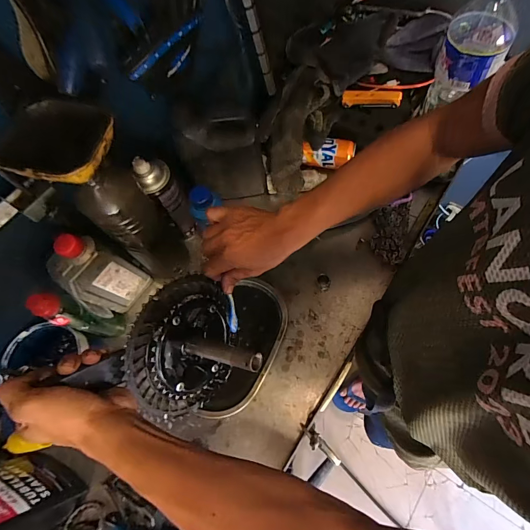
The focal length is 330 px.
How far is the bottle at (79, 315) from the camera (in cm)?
50.0
